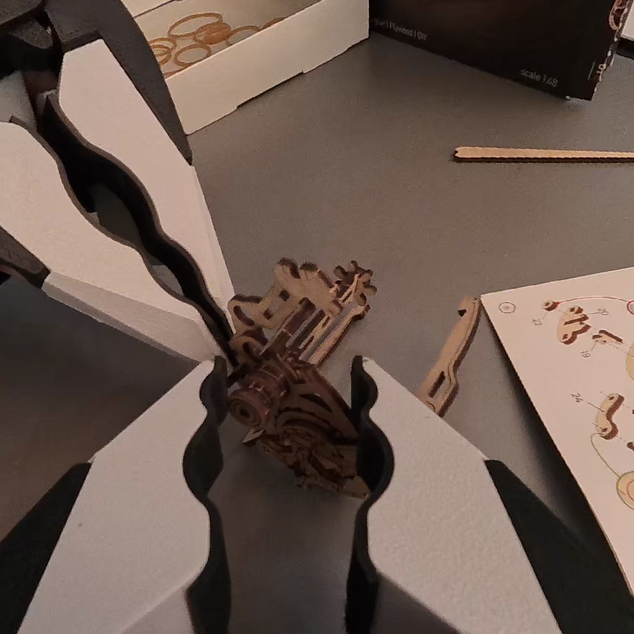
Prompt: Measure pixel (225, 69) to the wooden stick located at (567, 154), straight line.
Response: Estimated: 19.8 cm.

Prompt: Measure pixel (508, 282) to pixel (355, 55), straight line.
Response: Estimated: 21.9 cm.

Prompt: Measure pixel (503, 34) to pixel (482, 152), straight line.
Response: Estimated: 8.1 cm.

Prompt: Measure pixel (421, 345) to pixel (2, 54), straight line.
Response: Estimated: 16.5 cm.

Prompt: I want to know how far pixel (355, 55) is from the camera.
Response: Roughly 36.1 cm from the viewpoint.

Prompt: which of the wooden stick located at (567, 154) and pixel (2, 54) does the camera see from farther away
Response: It would be the wooden stick located at (567, 154).

